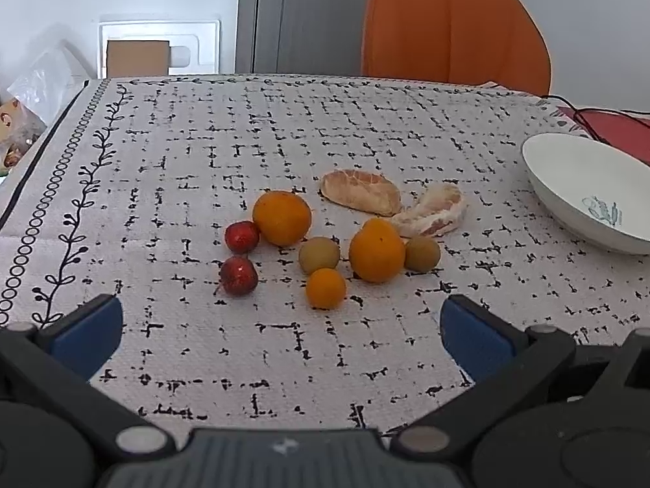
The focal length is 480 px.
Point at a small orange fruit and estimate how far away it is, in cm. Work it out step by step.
Location: (279, 211)
Edge pixels: (261, 196), (302, 238)
Apparent size = √((302 - 261)² + (238 - 196)²) = 59 px
Real size ≈ 4.1 cm
Distance = focal length × real size / apparent size = 480 × 4.1 / 59 = 33.4 cm
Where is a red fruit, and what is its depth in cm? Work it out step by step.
Location: (240, 279)
Edge pixels: (229, 258), (247, 294)
Apparent size = √((247 - 229)² + (294 - 258)²) = 40 px
Real size ≈ 2.5 cm
Distance = focal length × real size / apparent size = 480 × 2.5 / 40 = 30.0 cm
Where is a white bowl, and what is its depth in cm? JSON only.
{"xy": [600, 191], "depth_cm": 44.4}
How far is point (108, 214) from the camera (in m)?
0.352
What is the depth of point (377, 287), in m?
0.315
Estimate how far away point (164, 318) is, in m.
0.271
